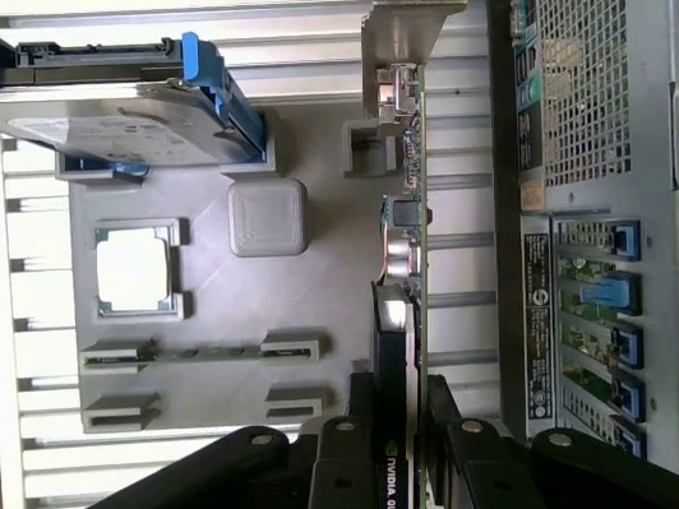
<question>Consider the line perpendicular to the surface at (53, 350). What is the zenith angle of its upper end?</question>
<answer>Approx. 0°.</answer>
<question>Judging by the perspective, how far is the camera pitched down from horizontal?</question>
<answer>Approx. 87°.</answer>
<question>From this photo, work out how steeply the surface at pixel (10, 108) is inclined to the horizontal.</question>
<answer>Approx. 87°.</answer>
